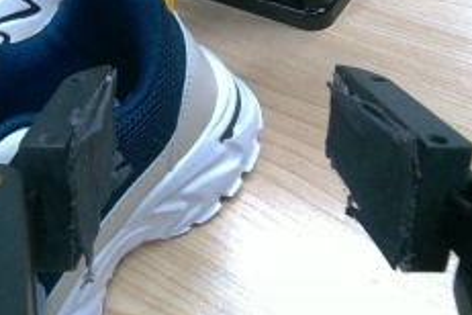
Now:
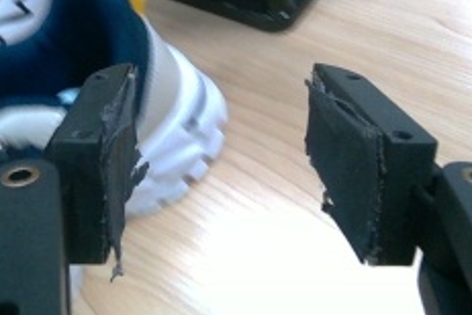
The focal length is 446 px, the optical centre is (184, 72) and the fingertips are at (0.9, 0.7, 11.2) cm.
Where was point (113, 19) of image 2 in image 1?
[140, 12]
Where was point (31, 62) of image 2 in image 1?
[42, 63]
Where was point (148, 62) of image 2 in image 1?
[181, 63]
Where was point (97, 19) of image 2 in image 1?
[120, 12]
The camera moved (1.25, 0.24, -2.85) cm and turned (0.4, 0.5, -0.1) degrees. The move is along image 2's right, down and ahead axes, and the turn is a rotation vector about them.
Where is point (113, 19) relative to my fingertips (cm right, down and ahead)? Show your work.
Match in image 1: (140, 12)
Lens distortion: small
Without the rotation = (140, 12) rotated by (-0.4, -0.5, 0.1) degrees = (136, 15)
Disparity in x = 136 - 113 = 23 px
Pixels from centre = 136 - 184 = -48 px
Depth = (focal length * move right - pixels from centre * move ahead) / disparity = (446 * 1.25 - (-48) * (-2.85)) / 23 = (557.5 - 136.8) / 23 = 420.7 / 23 = 18.3 cm
Right of the camera = (x - centre x) * depth / focal length = (113 - 184) * 18.3 / 446 = -2.9 cm
Down from the camera = (y - centre y) * depth / focal length = (19 - 72) * 18.3 / 446 = -2.2 cm
Offset = (right, down, depth) - fingertips = (-2.9, -2.2, 18.3) - (0.9, 0.7, 11.2) = (-3.8, -2.9, 7.1) cm
Between the fingers? no
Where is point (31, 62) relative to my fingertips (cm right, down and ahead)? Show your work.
Match in image 1: (42, 63)
Lens distortion: small
Without the rotation = (42, 63) rotated by (-0.4, -0.5, 0.1) degrees = (38, 66)
Disparity in x = 38 - 31 = 7 px, too small to triangulate
Depth by eye ≈ 20.3 cm
Right of the camera = (x - centre x) * depth / focal length = (31 - 184) * 20.3 / 446 = -7.0 cm
Down from the camera = (y - centre y) * depth / focal length = (62 - 72) * 20.3 / 446 = -0.5 cm
Offset = (right, down, depth) - fingertips = (-7.0, -0.5, 20.3) - (0.9, 0.7, 11.2) = (-7.9, -1.2, 9.1) cm
Between the fingers? no
